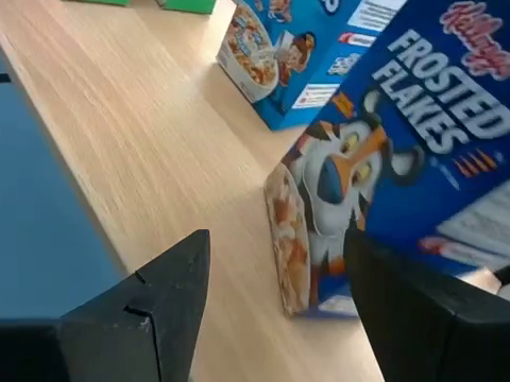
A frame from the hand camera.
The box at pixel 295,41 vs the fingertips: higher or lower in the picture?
The box at pixel 295,41 is higher in the picture.
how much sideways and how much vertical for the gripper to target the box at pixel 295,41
About 1.2 centimetres to the right and 6.5 centimetres up.
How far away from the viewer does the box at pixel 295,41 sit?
18.4 centimetres.
